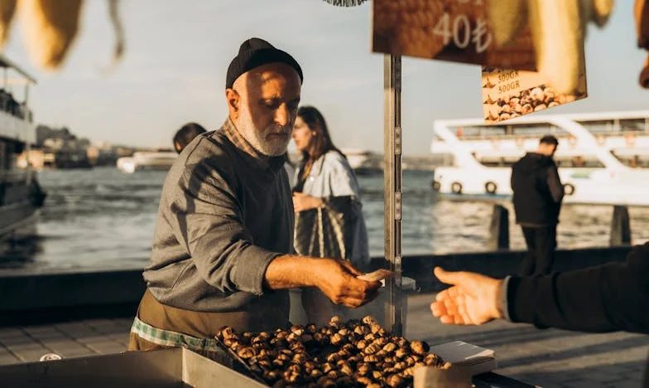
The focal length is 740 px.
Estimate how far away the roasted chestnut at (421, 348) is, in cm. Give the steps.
Endpoints: (410, 346), (429, 346)
Physical span: about 6.0 cm
Apparent span = 429 - 410 = 19 px
Distance from the camera = focal length * physical span / apparent span = 740 * 6.0 / 19 = 233.7 cm
